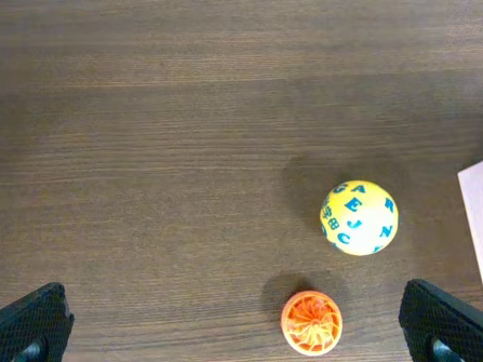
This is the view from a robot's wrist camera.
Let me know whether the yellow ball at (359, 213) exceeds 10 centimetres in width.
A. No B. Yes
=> A. No
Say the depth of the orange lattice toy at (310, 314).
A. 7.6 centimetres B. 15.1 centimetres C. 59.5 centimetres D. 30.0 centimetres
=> D. 30.0 centimetres
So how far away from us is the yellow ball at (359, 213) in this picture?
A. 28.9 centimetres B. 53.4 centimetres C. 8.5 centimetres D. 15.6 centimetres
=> A. 28.9 centimetres
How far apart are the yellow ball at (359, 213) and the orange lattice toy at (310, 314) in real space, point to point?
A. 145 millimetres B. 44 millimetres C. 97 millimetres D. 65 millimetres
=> C. 97 millimetres
